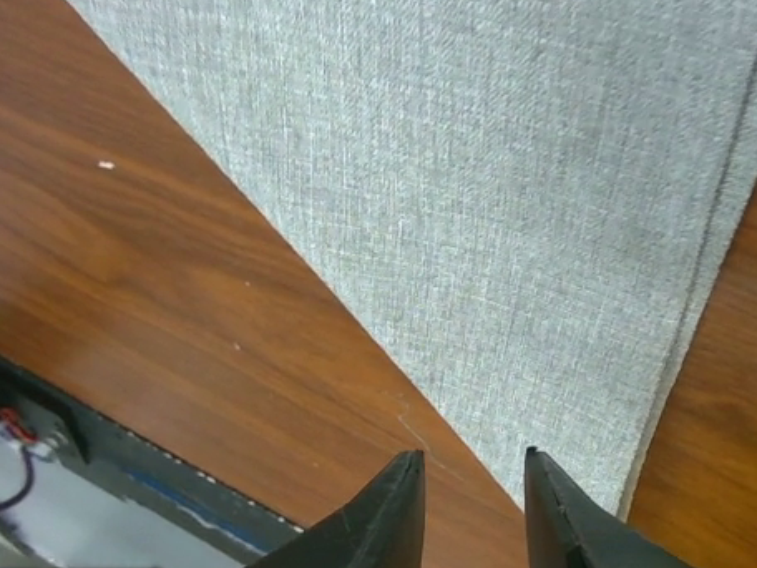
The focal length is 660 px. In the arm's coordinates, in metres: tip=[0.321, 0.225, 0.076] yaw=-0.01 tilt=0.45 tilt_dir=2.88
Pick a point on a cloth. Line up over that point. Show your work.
Cloth: at (510, 161)
Where the gripper would land: (564, 305)
Error right in the picture ≈ -0.018 m
Error up in the picture ≈ 0.041 m
Picture right, in the arm's axes = (cos(yaw), sin(yaw)) = (cos(-0.01), sin(-0.01)) = (1.000, -0.010)
Picture up, in the arm's axes = (-sin(yaw), cos(yaw)) = (0.010, 1.000)
Move = error right * picture right + error up * picture up = -0.018 * (1.000, -0.010) + 0.041 * (0.010, 1.000) = (-0.018, 0.041) m
Target = tip + move = (0.321, 0.225) + (-0.018, 0.041) = (0.303, 0.266) m
Distance to move = sqrt((-0.018)^2 + 0.041^2) = 0.045 m
Lined up before the move (within 0.02 m)? 0.045 >= 0.02, so no
